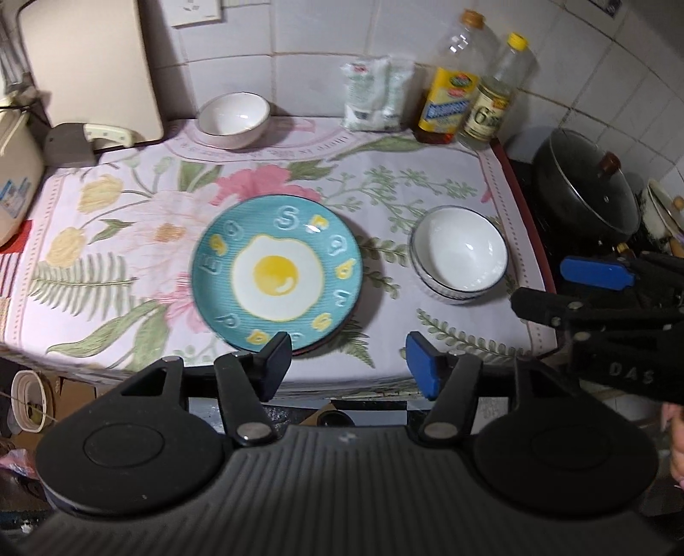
How far is the surface at (x=467, y=255) from the surface at (x=211, y=43)? In centimeters, please.
=> 50 cm
the camera and the surface at (x=296, y=241) less than 20 cm apart? Write 1 for yes and 0 for no.
=> 0
What distance separates the surface at (x=119, y=130) from the surface at (x=502, y=204)? In centimeters, please.
=> 68 cm
Looking at this photo, what's the depth of the surface at (x=530, y=311)? In centimeters, please.
=> 16 cm
Roughly how far is the surface at (x=296, y=241) from the surface at (x=487, y=230) in the actual scene? In centimeters, please.
=> 24 cm
Say whether the surface at (x=467, y=255) is located less than 23 cm from the camera that shot this. Write 1 for yes and 0 for no.
=> 0
Which has the larger depth value, the surface at (x=502, y=204) or the surface at (x=211, y=43)?
=> The surface at (x=502, y=204)
